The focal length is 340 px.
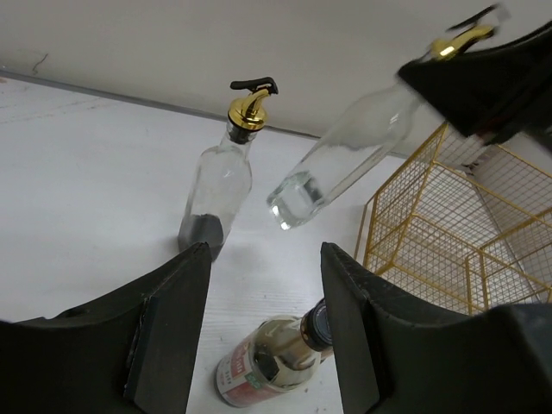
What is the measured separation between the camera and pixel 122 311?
7.2 centimetres

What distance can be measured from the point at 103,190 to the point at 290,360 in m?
0.374

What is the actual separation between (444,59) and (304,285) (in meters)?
0.369

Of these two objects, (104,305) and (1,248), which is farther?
(1,248)

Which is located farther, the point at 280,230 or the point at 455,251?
the point at 455,251

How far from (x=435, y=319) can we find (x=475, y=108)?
250mm

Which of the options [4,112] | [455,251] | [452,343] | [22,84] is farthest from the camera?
[455,251]

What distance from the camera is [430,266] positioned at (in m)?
0.653

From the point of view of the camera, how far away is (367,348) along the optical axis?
7.2 centimetres

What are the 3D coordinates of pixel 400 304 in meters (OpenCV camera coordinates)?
(0.028, 0.022, 0.078)

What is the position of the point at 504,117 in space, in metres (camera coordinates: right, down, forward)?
(0.170, -0.071, 0.250)

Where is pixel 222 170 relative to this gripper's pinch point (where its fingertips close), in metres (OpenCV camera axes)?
(-0.051, -0.058, 0.191)

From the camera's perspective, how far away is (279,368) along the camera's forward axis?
28.1cm

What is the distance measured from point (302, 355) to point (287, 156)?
0.471 metres

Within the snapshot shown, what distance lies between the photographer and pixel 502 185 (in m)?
0.903

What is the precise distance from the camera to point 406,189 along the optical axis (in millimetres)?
574

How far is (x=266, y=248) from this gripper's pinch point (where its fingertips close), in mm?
395

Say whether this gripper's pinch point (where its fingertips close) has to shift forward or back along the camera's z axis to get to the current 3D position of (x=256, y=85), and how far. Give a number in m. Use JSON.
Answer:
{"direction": "forward", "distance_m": 0.119}

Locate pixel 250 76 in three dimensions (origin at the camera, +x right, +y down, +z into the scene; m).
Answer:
(-0.052, -0.252, 0.626)

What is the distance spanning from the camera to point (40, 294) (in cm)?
38.9

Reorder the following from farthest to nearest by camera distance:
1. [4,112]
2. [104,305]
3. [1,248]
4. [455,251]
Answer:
[455,251] > [4,112] > [1,248] > [104,305]

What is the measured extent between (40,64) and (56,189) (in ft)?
0.796

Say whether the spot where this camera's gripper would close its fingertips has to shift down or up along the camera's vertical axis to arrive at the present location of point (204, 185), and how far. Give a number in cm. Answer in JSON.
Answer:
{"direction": "up", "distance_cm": 4.4}

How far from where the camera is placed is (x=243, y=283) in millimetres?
494

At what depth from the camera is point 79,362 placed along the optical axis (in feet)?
0.176

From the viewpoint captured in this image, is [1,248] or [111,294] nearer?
[111,294]

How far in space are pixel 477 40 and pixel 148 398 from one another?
0.308 m
